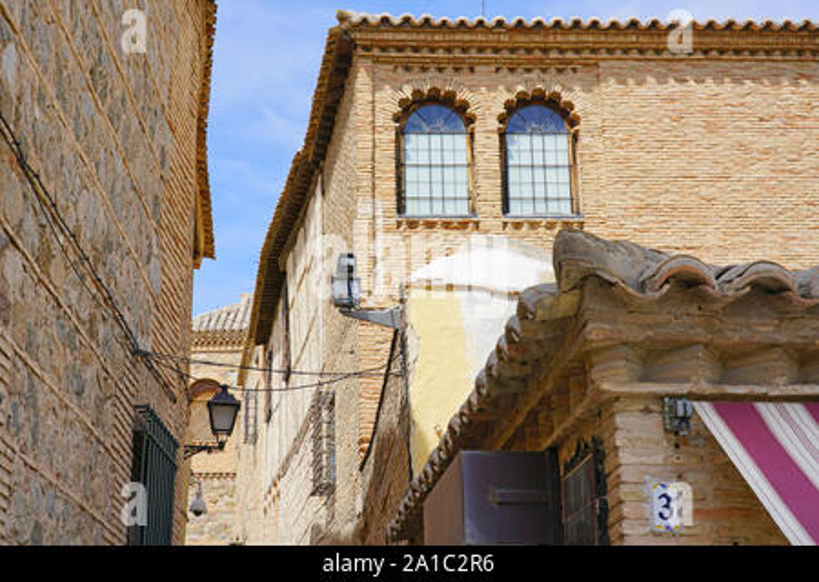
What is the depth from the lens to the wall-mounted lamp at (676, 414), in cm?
512.5
